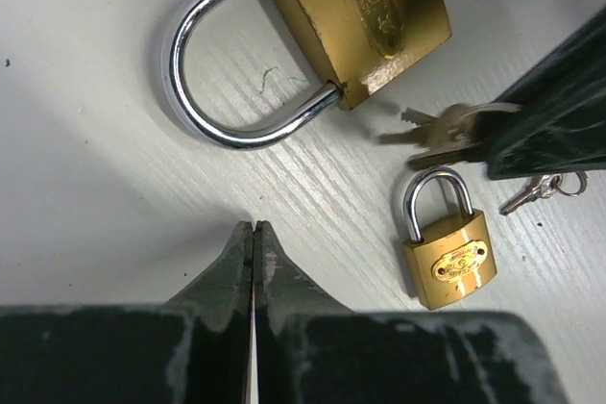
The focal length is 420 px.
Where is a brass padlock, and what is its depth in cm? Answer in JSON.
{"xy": [449, 253], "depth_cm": 16.9}
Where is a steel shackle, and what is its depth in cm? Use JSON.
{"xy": [464, 200], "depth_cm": 17.4}
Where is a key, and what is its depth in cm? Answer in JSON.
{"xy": [543, 185], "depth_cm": 19.2}
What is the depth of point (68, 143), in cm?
13.2
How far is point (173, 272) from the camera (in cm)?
14.8
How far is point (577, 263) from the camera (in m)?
0.21
